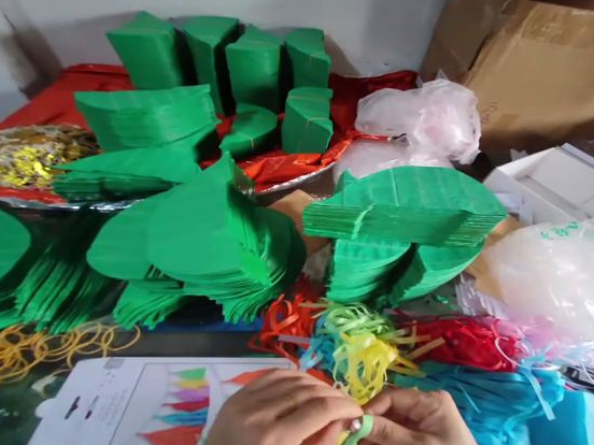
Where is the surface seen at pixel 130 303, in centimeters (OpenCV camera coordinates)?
(-22.8, 15.0, 52.2)

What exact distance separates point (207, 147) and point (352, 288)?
570 millimetres

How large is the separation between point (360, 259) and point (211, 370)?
0.993 feet

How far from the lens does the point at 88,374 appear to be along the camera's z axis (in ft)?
1.723

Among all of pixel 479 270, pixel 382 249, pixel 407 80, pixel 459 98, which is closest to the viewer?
pixel 382 249

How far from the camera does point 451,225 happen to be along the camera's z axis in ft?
1.277

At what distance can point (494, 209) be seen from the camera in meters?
0.372

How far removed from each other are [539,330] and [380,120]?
1.909 feet

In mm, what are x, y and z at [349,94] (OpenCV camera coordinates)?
(160, -510, 1001)

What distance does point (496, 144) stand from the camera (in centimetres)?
87.1

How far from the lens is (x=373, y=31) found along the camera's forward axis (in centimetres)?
88.3

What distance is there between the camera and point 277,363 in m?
0.521

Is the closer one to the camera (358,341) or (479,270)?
(358,341)

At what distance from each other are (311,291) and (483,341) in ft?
0.954

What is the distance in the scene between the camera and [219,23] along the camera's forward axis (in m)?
0.883

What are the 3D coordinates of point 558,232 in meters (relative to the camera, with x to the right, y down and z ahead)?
(0.426, 0.021, 0.489)

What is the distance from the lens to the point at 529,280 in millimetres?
470

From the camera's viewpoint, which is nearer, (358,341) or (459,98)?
(358,341)

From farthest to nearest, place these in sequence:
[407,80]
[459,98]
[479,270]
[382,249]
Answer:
1. [407,80]
2. [459,98]
3. [479,270]
4. [382,249]

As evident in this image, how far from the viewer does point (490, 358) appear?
1.379 ft

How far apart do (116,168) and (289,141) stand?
1.185 ft

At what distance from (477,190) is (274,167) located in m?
0.451

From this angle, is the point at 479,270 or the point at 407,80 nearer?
the point at 479,270
